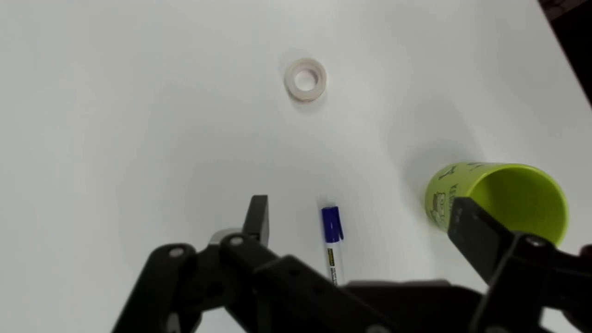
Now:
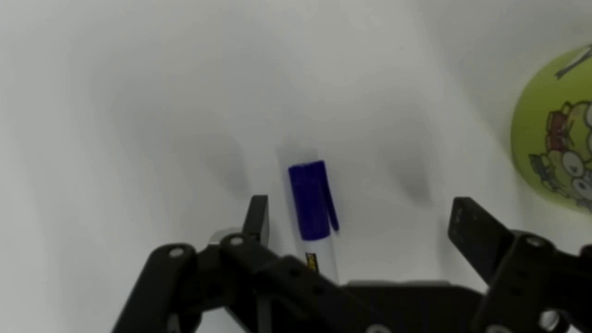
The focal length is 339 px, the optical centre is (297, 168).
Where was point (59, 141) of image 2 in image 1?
[216, 190]
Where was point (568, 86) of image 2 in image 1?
[440, 184]
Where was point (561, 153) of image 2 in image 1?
[436, 212]
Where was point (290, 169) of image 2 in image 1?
[322, 209]
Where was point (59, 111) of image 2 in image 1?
[217, 176]
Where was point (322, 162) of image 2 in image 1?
[337, 207]
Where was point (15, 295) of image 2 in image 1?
hidden
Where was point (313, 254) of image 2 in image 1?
[331, 249]
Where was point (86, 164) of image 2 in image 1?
[227, 201]
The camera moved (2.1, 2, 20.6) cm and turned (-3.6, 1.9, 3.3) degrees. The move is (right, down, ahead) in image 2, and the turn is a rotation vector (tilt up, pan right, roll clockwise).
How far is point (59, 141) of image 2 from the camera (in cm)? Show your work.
Match in image 1: (216, 190)
Lens distortion: small
Without the rotation = (216, 190) rotated by (3.6, -1.9, -3.3) degrees = (205, 174)
Parallax in x = 205 - 59 = 146 px
Pixels from centre = 205 - 297 = -92 px
Depth = (focal length × move right - pixels from centre × move ahead) / parallax = (339 × 2.1 - (-92) × 20.6) / 146 = (711.9 - (-1895.2)) / 146 = 2607.1 / 146 = 17.9 cm
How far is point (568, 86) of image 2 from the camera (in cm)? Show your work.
Match in image 1: (440, 184)
Lens distortion: small
Without the rotation = (440, 184) rotated by (3.6, -1.9, -3.3) degrees = (427, 155)
Parallax in x = 427 - 568 = -141 px
Pixels from centre = 427 - 297 = 130 px
Depth = (focal length × move right - pixels from centre × move ahead) / parallax = (339 × 2.1 - 130 × 20.6) / (-141) = (711.9 - 2678) / (-141) = -1966.1 / (-141) = 13.9 cm
